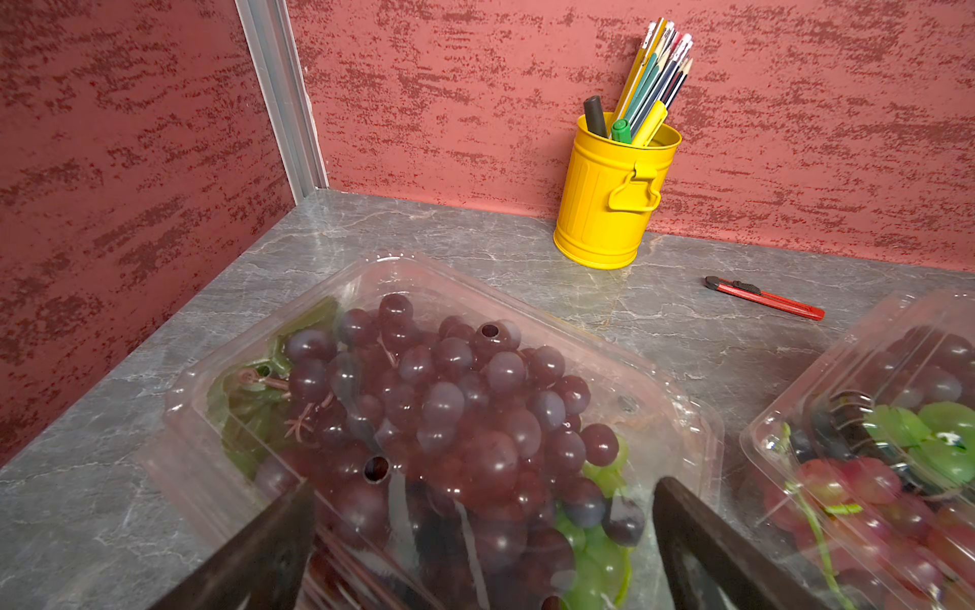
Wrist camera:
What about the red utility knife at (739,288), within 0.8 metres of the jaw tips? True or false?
true
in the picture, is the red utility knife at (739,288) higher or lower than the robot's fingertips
The red utility knife at (739,288) is higher in the picture.
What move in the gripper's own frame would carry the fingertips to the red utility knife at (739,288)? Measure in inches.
The gripper should go 9.6 inches right, 1.9 inches down and 9.3 inches forward.
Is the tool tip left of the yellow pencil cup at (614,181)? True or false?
true
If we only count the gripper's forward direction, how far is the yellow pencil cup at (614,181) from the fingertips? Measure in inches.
9.7 inches more.
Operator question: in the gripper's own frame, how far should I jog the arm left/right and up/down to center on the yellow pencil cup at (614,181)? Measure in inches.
You'd move 4.5 inches right and 1.6 inches up.
